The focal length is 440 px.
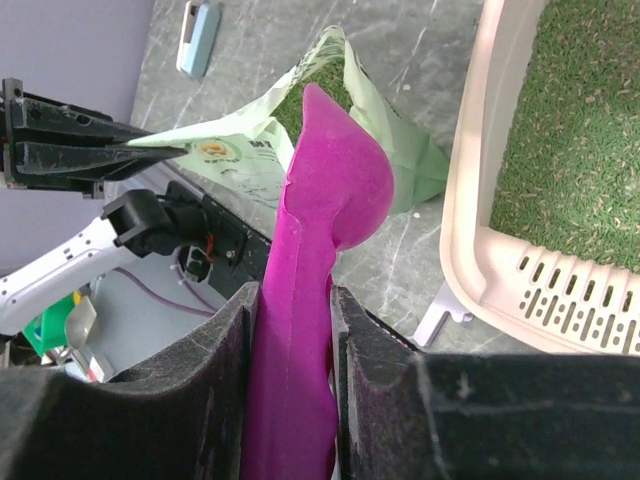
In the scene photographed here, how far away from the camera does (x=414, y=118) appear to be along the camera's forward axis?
0.48 meters

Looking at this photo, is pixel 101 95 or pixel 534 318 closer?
pixel 534 318

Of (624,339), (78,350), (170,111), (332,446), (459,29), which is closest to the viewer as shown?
(332,446)

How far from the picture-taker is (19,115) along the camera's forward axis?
0.986 feet

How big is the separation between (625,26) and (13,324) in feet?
2.41

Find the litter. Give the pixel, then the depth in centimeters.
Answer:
[624, 140], 36.1 centimeters

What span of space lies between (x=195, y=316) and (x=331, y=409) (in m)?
0.67

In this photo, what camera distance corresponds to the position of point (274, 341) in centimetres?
11.5

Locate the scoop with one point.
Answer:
(327, 191)

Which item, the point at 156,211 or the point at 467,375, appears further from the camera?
the point at 156,211

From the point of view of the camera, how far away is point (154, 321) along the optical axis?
0.80m

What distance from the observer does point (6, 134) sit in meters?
0.30

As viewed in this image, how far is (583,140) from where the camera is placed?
1.242ft

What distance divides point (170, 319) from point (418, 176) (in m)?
0.55

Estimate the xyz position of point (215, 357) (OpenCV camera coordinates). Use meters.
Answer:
(-0.020, 0.022, 0.083)

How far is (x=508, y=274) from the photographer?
13.70 inches

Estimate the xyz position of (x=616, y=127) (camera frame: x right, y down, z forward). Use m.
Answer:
(0.249, -0.095, 0.363)

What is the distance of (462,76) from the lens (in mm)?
443
